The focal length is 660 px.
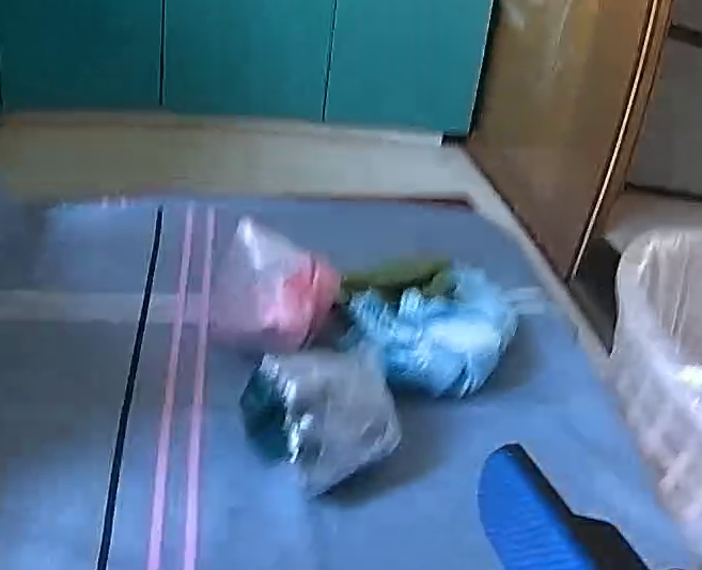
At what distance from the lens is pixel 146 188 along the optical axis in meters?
1.344

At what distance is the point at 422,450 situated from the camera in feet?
1.009

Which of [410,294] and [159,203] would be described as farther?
[159,203]

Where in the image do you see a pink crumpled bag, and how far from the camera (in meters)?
[270, 288], 0.302 meters

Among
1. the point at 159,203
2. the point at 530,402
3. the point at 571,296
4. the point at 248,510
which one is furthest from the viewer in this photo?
the point at 571,296

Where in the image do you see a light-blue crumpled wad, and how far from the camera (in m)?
(432, 325), 0.333 m

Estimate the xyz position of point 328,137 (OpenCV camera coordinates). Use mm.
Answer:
(-54, -389, 1713)

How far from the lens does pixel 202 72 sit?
5.050 ft

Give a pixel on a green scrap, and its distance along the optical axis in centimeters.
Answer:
[401,273], 40.4 centimeters

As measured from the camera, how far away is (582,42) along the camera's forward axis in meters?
1.248

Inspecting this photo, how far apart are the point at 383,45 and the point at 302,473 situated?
1504 mm

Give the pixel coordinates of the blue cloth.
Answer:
[30, 545]

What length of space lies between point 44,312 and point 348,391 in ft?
0.626

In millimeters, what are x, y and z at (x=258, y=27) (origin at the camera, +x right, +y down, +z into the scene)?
(-209, -627, 1504)

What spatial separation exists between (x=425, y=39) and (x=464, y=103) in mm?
217

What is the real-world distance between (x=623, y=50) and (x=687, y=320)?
817mm

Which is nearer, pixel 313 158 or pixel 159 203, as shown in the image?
pixel 159 203

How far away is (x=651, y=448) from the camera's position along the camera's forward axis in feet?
1.096

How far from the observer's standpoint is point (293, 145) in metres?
1.629

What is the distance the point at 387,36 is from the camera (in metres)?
1.584

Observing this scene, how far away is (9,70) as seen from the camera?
1.404 metres
